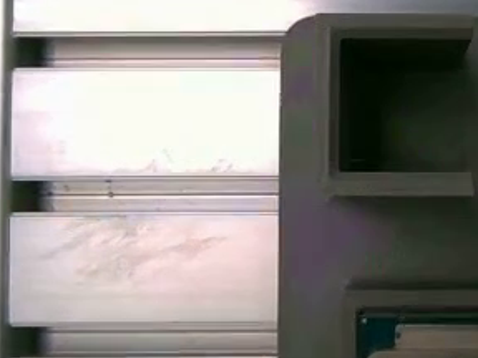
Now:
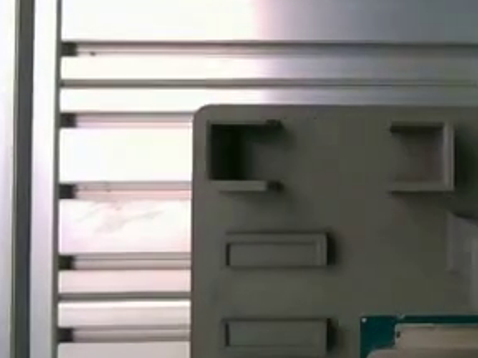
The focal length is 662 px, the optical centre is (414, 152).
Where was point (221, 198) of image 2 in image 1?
[334, 208]
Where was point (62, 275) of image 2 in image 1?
out of view
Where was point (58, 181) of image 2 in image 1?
[10, 178]
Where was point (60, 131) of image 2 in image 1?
[14, 77]
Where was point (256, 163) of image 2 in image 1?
[413, 136]
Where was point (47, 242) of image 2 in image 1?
out of view
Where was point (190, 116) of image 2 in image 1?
[273, 43]
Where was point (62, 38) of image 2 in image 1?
out of view
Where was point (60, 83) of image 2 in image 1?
out of view
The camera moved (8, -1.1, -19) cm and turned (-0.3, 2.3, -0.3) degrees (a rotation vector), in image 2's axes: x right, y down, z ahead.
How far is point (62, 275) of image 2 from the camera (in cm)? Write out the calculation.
In image 1: out of view, so can't triangulate
Depth by eye ≈ 36.3 cm
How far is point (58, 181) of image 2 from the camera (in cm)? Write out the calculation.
In image 1: (10, 178)
Lens distortion: too large to triangulate
Depth by eye ≈ 36.6 cm
